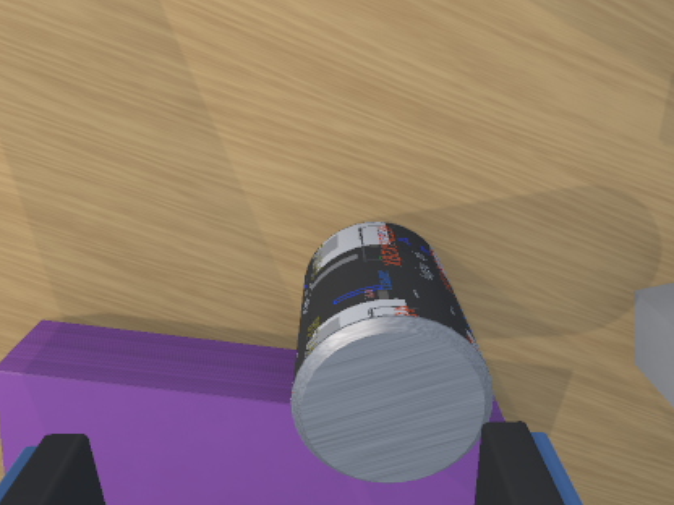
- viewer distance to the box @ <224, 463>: 11.3 in
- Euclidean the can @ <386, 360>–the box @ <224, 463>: 5.4 in
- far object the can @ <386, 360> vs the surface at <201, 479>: the surface at <201, 479>
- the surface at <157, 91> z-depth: 10.6 in
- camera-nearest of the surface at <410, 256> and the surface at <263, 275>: the surface at <410, 256>
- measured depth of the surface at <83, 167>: 11.1 in
